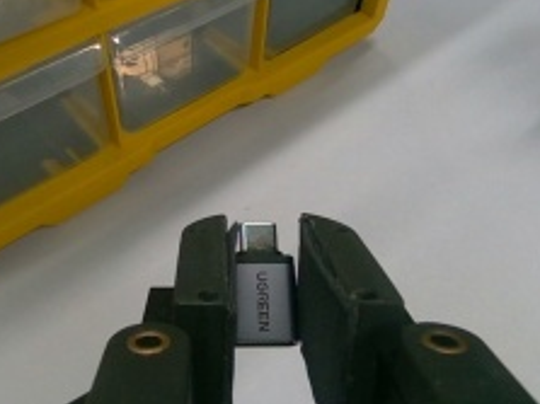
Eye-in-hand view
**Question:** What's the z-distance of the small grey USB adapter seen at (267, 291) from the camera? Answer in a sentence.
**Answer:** Seen from the camera, the small grey USB adapter seen at (267, 291) lies at a depth of 3.7 in.

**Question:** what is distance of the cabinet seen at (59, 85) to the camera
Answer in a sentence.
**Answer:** From the viewpoint of this photo, the cabinet seen at (59, 85) is 9.9 in away.

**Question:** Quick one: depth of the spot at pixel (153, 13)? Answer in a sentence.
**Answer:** The camera is separated from the spot at pixel (153, 13) by 10.9 in.

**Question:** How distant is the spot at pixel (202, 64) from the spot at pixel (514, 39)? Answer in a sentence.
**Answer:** Measured in 3D, the distance from the spot at pixel (514, 39) to the spot at pixel (202, 64) is 11.7 in.

